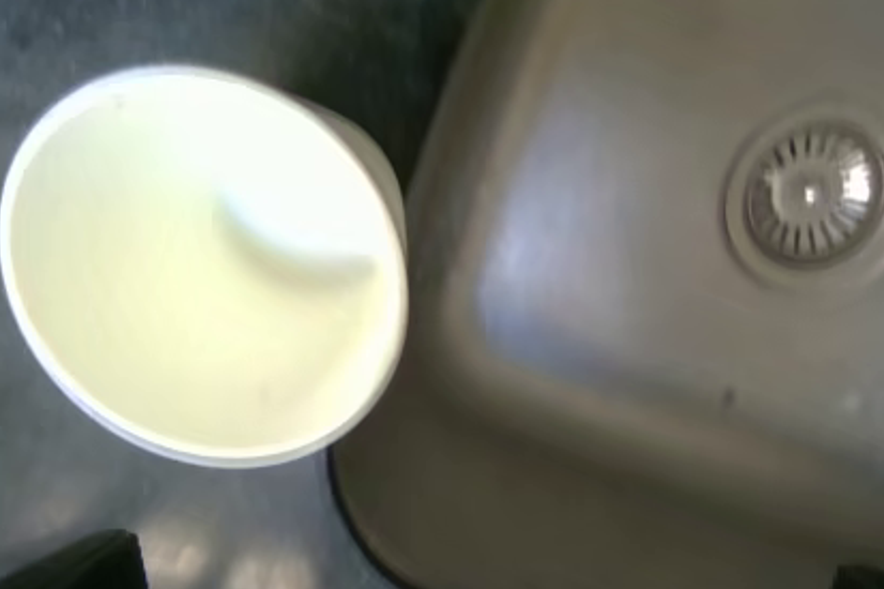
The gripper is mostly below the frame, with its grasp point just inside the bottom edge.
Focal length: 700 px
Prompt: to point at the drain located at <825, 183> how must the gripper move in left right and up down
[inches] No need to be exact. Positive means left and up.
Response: -4, +1

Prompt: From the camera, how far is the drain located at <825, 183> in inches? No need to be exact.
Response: 8

